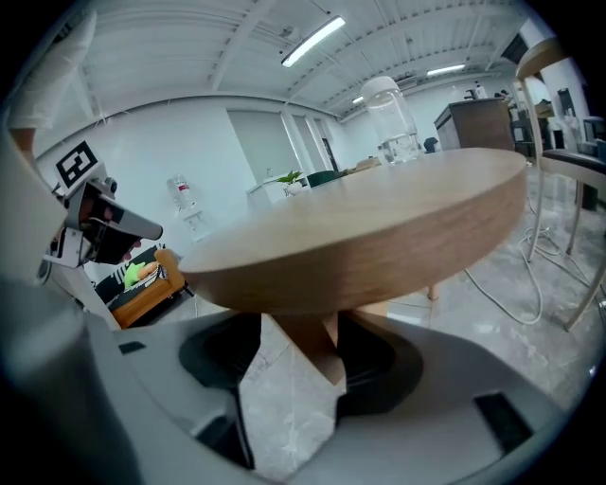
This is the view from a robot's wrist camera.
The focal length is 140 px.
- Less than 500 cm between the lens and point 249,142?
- yes
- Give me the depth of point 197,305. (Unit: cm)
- It's 95.2 cm away.
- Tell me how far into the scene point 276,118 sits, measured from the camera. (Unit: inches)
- Estimated at 111.1 in.
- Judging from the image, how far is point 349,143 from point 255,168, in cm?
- They're about 440.1 cm apart.
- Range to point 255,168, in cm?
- 241.2 cm.
